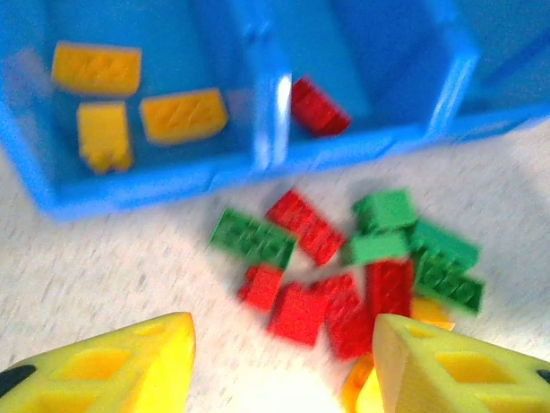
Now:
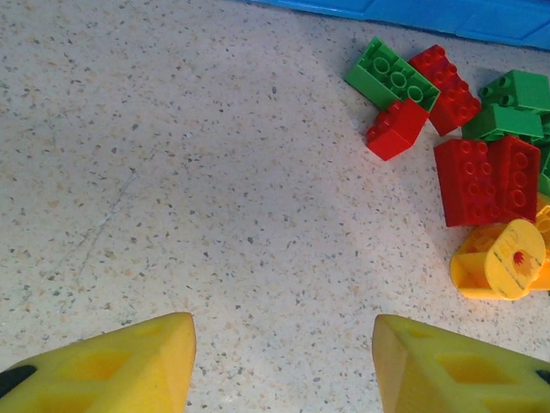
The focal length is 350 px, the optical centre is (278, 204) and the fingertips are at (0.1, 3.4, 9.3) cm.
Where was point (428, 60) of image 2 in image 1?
[284, 209]
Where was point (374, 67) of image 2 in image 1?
[230, 234]
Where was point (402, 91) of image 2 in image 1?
[260, 250]
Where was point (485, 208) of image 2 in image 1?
[360, 340]
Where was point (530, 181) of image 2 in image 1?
[404, 297]
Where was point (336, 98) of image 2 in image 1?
[205, 264]
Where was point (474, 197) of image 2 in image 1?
[345, 334]
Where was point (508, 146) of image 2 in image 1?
[377, 269]
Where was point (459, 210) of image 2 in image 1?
[333, 350]
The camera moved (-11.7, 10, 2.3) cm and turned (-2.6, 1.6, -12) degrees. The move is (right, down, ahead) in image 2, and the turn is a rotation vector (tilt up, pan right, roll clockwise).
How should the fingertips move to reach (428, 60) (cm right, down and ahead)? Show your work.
In image 1: (284, 209)
Lens distortion: small
With the camera's turn undone = (284, 209) rotated by (2.6, -1.6, 12) degrees = (275, 193)
Shift in x = 275 - 428 = -153 px
Pixels from centre = 275 - 278 = -3 px
Depth = (focal length * move right - pixels from centre * move ahead) / shift = (350 * (-11.7) - (-3) * 2.3) / (-153) = (-4095 - (-6.9)) / (-153) = -4088.1 / (-153) = 26.7 cm
Right of the camera: about 11.6 cm
Down from the camera: about -11.1 cm
From the fingertips = (right, down, depth) - fingertips = (11.6, -11.1, 26.7) - (0.1, 3.4, 9.3) = (11.5, -14.5, 17.4) cm
If I closed now, would that point be between the fingertips? no
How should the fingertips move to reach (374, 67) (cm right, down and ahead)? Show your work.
In image 1: (230, 234)
Lens distortion: small
With the camera's turn undone = (230, 234) rotated by (2.6, -1.6, 12) degrees = (217, 207)
Shift in x = 217 - 374 = -157 px
Pixels from centre = 217 - 278 = -61 px
Depth = (focal length * move right - pixels from centre * move ahead) / shift = (350 * (-11.7) - (-61) * 2.3) / (-157) = (-4095 - (-140.3)) / (-157) = -3954.7 / (-157) = 25.2 cm
Right of the camera = (x - centre x) * depth / focal length = (374 - 278) * 25.2 / 350 = 6.9 cm
Down from the camera = (y - centre y) * depth / focal length = (67 - 204) * 25.2 / 350 = -9.9 cm
From the fingertips = (right, down, depth) - fingertips = (6.9, -9.9, 25.2) - (0.1, 3.4, 9.3) = (6.8, -13.3, 15.9) cm
If I closed now, would that point be between the fingertips? no
